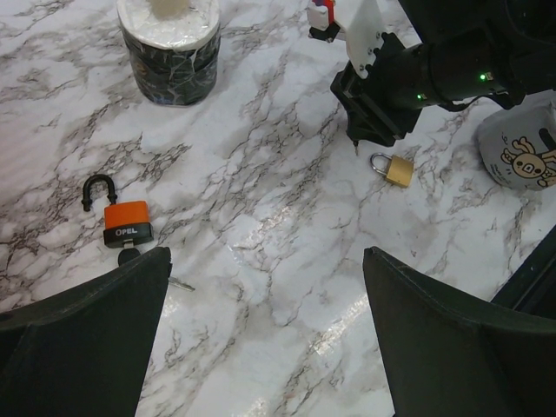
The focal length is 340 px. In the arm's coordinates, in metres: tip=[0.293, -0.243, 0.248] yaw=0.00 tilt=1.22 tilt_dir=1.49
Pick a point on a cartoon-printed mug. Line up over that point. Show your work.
Cartoon-printed mug: pixel (516, 138)
Spot straight below the gripper: (230, 300)
Gap right in the image ≈ 0.339 m
Gap up in the image ≈ 0.192 m
Image right, in the arm's axes = (cos(yaw), sin(yaw)) = (cos(0.00), sin(0.00)) = (1.000, 0.000)
Image up, in the arm's axes = (-sin(yaw), cos(yaw)) = (0.000, 1.000)
Move = gap right × image right + gap up × image up = 0.339 × (1.000, 0.000) + 0.192 × (0.000, 1.000) = (0.339, 0.192) m
Target = tip + move = (0.293, -0.243) + (0.339, 0.192) = (0.632, -0.051) m
Distance to move = √(0.339² + 0.192²) = 0.390 m
Lined up before moving (within 0.02 m)? 0.390 ≥ 0.02, so no
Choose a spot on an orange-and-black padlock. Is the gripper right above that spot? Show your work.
Orange-and-black padlock: pixel (126, 219)
Spot straight below the gripper: (230, 300)
Gap right in the image ≈ -0.110 m
Gap up in the image ≈ 0.076 m
Image right, in the arm's axes = (cos(yaw), sin(yaw)) = (cos(0.00), sin(0.00)) = (1.000, 0.000)
Image up, in the arm's axes = (-sin(yaw), cos(yaw)) = (0.000, 1.000)
Move = gap right × image right + gap up × image up = -0.110 × (1.000, 0.000) + 0.076 × (0.000, 1.000) = (-0.110, 0.076) m
Target = tip + move = (0.293, -0.243) + (-0.110, 0.076) = (0.183, -0.167) m
Distance to move = √((-0.110)² + 0.076²) = 0.134 m
Lined up (within 0.02 m)? 0.134 ≥ 0.02, so no
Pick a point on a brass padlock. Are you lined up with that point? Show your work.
Brass padlock: pixel (398, 173)
Spot straight below the gripper: (230, 300)
Gap right in the image ≈ 0.205 m
Gap up in the image ≈ 0.158 m
Image right, in the arm's axes = (cos(yaw), sin(yaw)) = (cos(0.00), sin(0.00)) = (1.000, 0.000)
Image up, in the arm's axes = (-sin(yaw), cos(yaw)) = (0.000, 1.000)
Move = gap right × image right + gap up × image up = 0.205 × (1.000, 0.000) + 0.158 × (0.000, 1.000) = (0.205, 0.158) m
Target = tip + move = (0.293, -0.243) + (0.205, 0.158) = (0.498, -0.085) m
Distance to move = √(0.205² + 0.158²) = 0.259 m
Lined up (within 0.02 m)? 0.259 ≥ 0.02, so no
